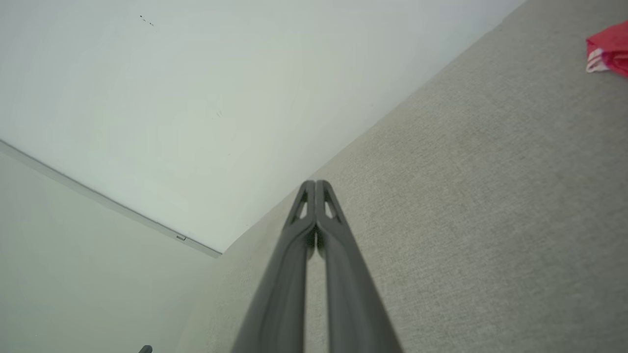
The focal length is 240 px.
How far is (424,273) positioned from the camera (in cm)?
20.1

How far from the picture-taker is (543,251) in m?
0.150

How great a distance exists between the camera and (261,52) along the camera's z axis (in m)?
0.563

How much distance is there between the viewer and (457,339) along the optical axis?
6.33 inches

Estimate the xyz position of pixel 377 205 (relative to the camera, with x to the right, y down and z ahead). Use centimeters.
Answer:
(7.9, 3.9, 29.2)

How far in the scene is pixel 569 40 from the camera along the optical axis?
21.7 cm

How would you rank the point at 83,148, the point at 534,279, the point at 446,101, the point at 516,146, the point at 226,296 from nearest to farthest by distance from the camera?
the point at 534,279 < the point at 516,146 < the point at 446,101 < the point at 226,296 < the point at 83,148

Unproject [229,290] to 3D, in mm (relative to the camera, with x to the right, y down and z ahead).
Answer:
(-179, 252, 509)

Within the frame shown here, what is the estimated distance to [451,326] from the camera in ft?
0.551

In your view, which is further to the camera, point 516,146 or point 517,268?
point 516,146

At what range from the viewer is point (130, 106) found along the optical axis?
0.682 m

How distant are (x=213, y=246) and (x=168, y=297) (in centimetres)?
26.0

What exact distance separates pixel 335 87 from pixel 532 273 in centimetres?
53.5

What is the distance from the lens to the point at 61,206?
858mm

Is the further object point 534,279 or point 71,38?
point 71,38

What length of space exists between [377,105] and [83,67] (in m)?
0.801

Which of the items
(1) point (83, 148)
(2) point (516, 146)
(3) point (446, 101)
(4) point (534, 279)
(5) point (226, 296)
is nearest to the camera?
(4) point (534, 279)

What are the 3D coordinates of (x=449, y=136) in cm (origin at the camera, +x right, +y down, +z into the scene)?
(15.5, -4.3, 26.8)

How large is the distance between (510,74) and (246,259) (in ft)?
1.836

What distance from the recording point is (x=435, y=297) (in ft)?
0.606

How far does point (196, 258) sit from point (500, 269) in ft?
4.004

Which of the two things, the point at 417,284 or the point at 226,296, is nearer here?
the point at 417,284

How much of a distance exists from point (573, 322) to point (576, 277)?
2.6cm
